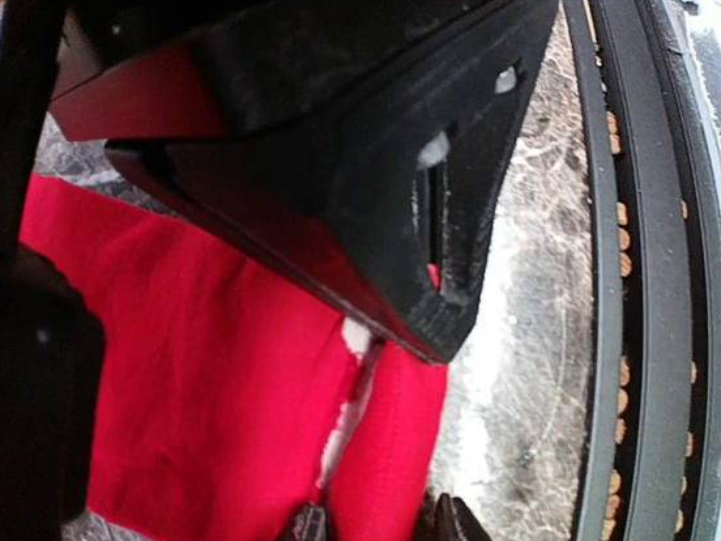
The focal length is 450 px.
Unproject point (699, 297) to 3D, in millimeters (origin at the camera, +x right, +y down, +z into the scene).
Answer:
(112, 8, 119)

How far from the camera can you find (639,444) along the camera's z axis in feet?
0.349

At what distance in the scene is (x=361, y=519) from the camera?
0.286 ft

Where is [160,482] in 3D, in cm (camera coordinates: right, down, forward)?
(-4.9, 5.1, 9.4)

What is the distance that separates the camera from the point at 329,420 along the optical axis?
100mm

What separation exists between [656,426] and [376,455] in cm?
8.6

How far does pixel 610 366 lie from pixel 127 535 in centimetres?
14.2

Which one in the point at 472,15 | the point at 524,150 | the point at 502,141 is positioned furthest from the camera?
the point at 524,150

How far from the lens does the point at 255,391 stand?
9.8 centimetres

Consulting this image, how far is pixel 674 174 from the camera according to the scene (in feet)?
0.425

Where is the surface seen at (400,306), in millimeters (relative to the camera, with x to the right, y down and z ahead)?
(6, 5, 63)

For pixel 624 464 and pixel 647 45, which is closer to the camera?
pixel 624 464

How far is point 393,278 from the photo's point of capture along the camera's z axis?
5.5cm

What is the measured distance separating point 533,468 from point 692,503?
0.211ft

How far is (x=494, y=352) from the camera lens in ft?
0.368

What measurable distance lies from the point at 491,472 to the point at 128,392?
0.309ft

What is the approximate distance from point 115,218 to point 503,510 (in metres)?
0.130

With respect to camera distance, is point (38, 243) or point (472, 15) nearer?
point (472, 15)

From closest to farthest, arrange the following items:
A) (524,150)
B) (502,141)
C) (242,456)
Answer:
1. (502,141)
2. (242,456)
3. (524,150)

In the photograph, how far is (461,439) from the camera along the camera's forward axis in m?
0.106

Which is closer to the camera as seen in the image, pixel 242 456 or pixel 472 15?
pixel 472 15

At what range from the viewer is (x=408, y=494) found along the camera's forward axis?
90 mm

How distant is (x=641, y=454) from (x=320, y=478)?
0.091 m
